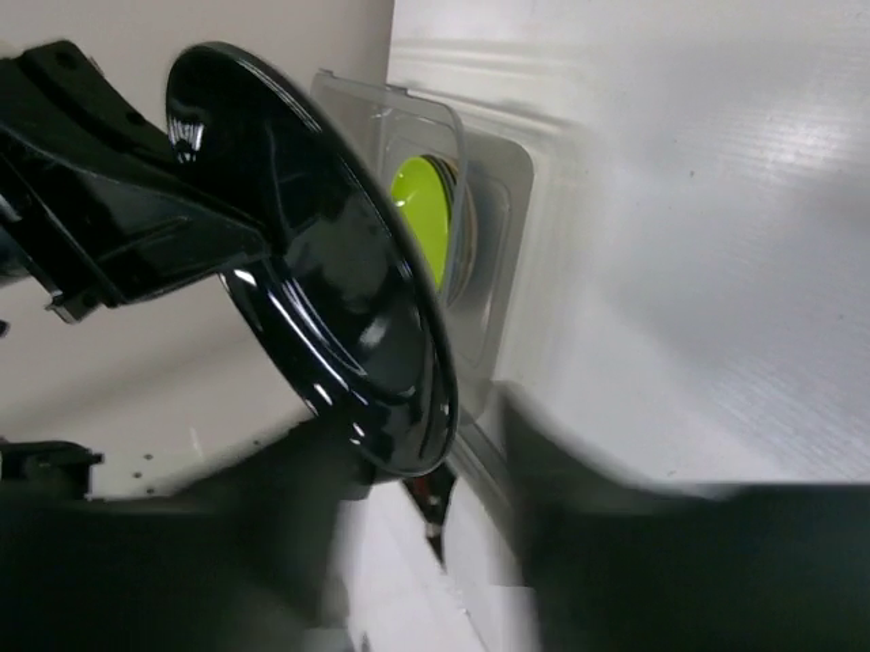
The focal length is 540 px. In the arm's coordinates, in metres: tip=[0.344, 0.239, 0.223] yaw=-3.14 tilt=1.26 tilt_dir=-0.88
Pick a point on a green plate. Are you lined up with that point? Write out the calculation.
Green plate: pixel (427, 218)
Spot straight below the gripper: (834, 356)
Gap right in the image ≈ -0.343 m
Gap up in the image ≈ 0.104 m
Image right, in the arm's axes = (cos(yaw), sin(yaw)) = (cos(-3.14), sin(-3.14)) = (-1.000, -0.002)
Image up, in the arm's axes = (-sin(yaw), cos(yaw)) = (0.002, -1.000)
Move = gap right × image right + gap up × image up = -0.343 × (-1.000, -0.002) + 0.104 × (0.002, -1.000) = (0.343, -0.103) m
Target = tip + move = (0.344, 0.239) + (0.343, -0.103) = (0.687, 0.136) m
Length of the move = √(0.343² + (-0.103)²) = 0.358 m
Lined up (within 0.02 m)? 0.358 ≥ 0.02, so no
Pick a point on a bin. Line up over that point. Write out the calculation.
Bin: pixel (496, 273)
Spot straight below the gripper: (834, 356)
Gap right in the image ≈ -0.273 m
Gap up in the image ≈ 0.047 m
Image right, in the arm's axes = (cos(yaw), sin(yaw)) = (cos(-3.14), sin(-3.14)) = (-1.000, -0.002)
Image up, in the arm's axes = (-sin(yaw), cos(yaw)) = (0.002, -1.000)
Move = gap right × image right + gap up × image up = -0.273 × (-1.000, -0.002) + 0.047 × (0.002, -1.000) = (0.273, -0.046) m
Target = tip + move = (0.344, 0.239) + (0.273, -0.046) = (0.617, 0.193) m
Length of the move = √(0.273² + (-0.046)²) = 0.277 m
Lined up to begin with (within 0.02 m)? 0.277 ≥ 0.02, so no
